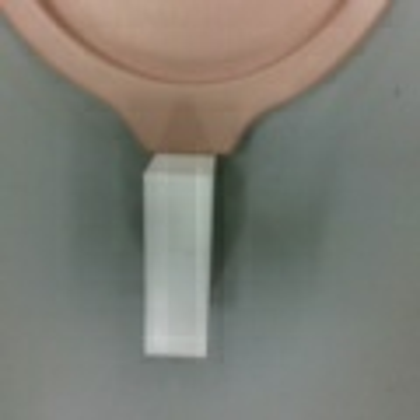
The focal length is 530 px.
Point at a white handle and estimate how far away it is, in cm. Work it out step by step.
Pixel: (180, 187)
Edge pixels: (148, 255), (208, 255)
Apparent size = 208 - 148 = 60 px
True size ~ 1.7 cm
Distance = focal length * true size / apparent size = 530 * 1.7 / 60 = 15.0 cm
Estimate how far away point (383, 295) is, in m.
0.201
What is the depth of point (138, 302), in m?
0.203
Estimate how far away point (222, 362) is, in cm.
21.1
